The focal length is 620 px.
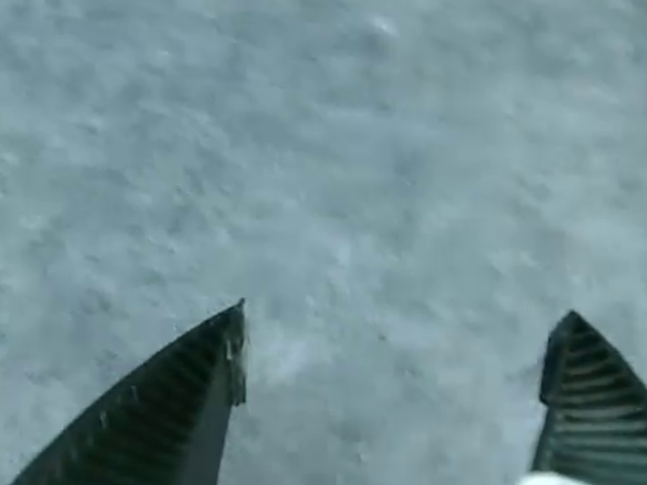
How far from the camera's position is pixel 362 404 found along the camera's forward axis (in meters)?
0.170

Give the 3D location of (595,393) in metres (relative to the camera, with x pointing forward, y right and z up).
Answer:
(0.102, 0.043, -0.024)

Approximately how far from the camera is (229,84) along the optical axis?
154mm

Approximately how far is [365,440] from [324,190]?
0.227 ft

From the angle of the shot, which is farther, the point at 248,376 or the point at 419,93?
the point at 248,376

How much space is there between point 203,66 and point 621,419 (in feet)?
0.384

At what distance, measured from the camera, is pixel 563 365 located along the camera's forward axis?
0.109m

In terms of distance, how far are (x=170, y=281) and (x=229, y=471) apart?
5.8cm

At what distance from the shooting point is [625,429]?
9.4cm

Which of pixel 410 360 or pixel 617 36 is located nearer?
pixel 617 36

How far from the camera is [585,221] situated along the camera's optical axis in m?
0.153

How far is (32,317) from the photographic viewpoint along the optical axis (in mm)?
172

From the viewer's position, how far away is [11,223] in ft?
0.547

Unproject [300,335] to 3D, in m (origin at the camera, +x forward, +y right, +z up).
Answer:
(0.167, -0.006, -0.025)

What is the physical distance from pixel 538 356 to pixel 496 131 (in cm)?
5.8

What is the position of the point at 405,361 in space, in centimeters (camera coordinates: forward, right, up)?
(16.6, 2.1, -3.1)

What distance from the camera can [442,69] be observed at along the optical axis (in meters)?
0.149

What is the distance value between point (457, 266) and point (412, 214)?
1.7 centimetres

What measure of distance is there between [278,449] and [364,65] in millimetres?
106

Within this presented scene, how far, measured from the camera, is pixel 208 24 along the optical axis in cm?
15.1

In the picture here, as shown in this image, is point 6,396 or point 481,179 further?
point 6,396
